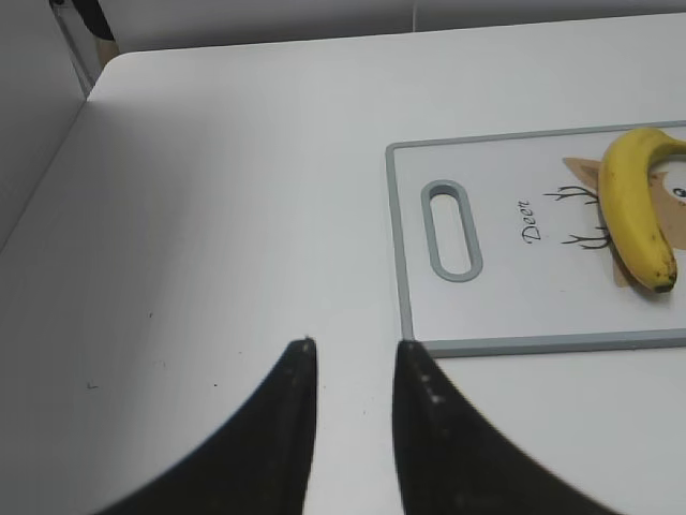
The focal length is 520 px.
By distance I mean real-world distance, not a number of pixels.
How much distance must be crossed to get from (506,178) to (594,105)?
146mm

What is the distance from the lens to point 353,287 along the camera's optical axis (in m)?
0.41

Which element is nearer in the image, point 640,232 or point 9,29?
point 640,232

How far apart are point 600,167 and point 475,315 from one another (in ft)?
0.58

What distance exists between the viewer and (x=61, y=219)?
0.48 m

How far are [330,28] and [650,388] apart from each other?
536 mm

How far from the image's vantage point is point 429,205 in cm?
45.8

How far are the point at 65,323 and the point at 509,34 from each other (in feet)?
1.82

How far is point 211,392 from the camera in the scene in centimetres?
36.7

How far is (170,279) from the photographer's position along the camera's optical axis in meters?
0.43

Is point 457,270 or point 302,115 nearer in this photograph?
point 457,270

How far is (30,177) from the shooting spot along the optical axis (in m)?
0.51

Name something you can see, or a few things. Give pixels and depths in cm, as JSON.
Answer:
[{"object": "board", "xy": [504, 290], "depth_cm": 39.7}]

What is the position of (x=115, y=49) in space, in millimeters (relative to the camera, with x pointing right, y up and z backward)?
(-296, 243, -680)

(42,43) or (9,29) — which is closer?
(9,29)

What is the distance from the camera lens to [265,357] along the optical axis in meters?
0.38

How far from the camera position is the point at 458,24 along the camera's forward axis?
67.6cm

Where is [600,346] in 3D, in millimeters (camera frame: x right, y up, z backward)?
(174, -73, -364)
